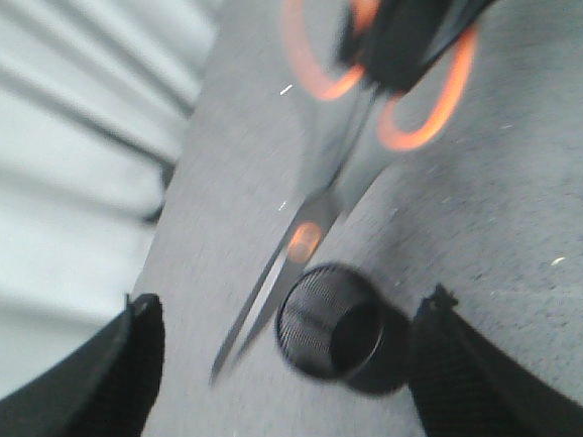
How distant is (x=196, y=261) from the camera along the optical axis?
23.13 inches

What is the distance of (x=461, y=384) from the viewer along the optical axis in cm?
8.8

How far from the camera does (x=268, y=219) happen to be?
0.56 m

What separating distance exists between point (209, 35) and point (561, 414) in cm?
82.4

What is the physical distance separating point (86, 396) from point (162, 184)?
2.108 ft

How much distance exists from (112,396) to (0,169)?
50.9 centimetres

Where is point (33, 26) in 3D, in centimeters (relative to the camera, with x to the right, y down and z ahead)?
(-28.5, -21.2, 54.3)

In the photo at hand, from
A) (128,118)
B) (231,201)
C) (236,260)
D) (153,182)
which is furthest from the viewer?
(153,182)

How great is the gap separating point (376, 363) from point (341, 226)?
0.15 metres

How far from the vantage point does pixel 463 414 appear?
0.09 metres

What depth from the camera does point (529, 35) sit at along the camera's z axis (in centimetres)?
50.4

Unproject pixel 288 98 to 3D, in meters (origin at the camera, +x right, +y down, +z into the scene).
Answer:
(-0.003, -0.156, 0.636)

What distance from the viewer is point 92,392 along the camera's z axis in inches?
2.95

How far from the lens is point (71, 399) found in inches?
2.85

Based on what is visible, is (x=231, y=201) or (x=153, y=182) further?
(x=153, y=182)

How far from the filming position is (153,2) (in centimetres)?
71.9

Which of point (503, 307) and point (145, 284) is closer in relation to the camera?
point (503, 307)

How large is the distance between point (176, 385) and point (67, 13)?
1.454 feet

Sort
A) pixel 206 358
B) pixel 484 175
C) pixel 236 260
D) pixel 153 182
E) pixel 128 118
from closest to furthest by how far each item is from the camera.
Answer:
pixel 484 175, pixel 206 358, pixel 236 260, pixel 128 118, pixel 153 182

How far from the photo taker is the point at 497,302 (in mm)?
411

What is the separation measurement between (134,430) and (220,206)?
1.707ft

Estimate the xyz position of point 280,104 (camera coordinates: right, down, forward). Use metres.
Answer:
(-0.014, -0.148, 0.638)

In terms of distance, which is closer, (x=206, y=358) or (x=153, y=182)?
(x=206, y=358)
